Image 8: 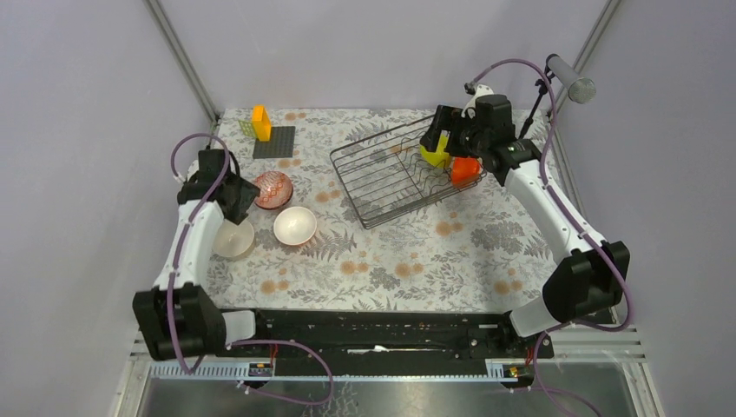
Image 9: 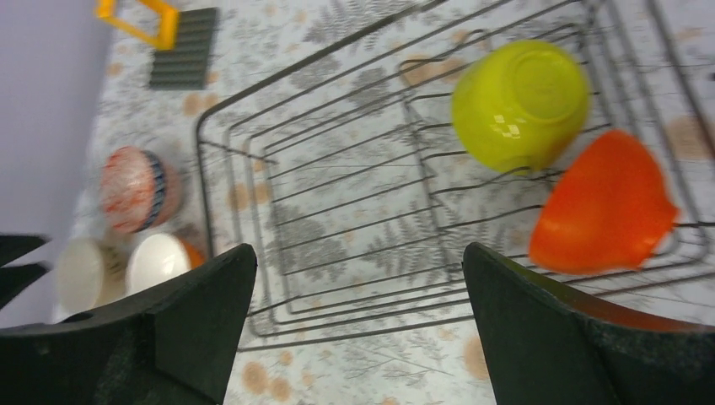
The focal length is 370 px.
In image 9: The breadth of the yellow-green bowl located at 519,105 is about 9.9cm.
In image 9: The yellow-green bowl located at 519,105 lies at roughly 26.8cm from the camera.
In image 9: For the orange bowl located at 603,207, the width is 9.4cm.
